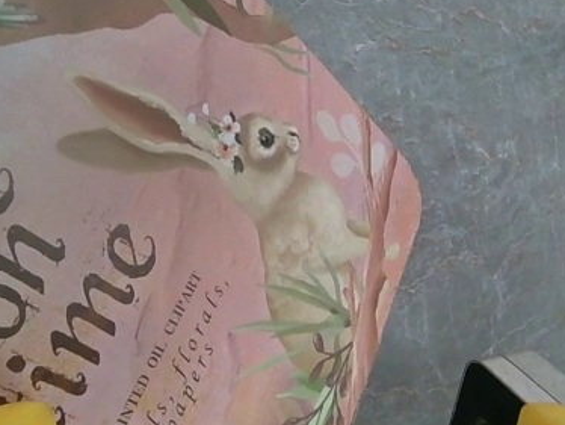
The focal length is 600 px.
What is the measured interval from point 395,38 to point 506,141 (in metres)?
0.12

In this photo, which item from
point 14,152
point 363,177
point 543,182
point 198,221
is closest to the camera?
point 14,152

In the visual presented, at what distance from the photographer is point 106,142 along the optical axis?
0.351ft

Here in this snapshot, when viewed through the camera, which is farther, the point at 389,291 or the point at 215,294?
the point at 389,291

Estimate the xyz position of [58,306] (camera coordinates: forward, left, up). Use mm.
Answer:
(99, 38, -16)

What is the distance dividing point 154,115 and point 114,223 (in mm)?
23

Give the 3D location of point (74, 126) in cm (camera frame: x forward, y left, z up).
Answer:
(10.3, 3.6, 1.5)

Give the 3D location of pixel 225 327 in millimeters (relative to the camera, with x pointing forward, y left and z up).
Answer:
(121, 12, -23)

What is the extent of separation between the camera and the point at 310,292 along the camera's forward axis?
137 millimetres

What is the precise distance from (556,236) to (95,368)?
39.2cm

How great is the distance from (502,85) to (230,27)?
297 millimetres

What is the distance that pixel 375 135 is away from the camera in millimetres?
158

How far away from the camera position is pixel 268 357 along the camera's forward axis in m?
0.13

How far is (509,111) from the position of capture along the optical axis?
385 mm

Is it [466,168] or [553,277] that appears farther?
[553,277]

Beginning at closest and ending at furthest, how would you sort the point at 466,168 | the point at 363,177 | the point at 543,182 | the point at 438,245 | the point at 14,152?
the point at 14,152, the point at 363,177, the point at 438,245, the point at 466,168, the point at 543,182

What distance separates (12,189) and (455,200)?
279mm

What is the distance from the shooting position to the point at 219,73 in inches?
4.96

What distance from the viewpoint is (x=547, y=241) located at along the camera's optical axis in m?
0.41

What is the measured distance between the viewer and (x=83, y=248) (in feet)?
0.34

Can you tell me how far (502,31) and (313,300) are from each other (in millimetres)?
314

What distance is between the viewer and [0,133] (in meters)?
0.10
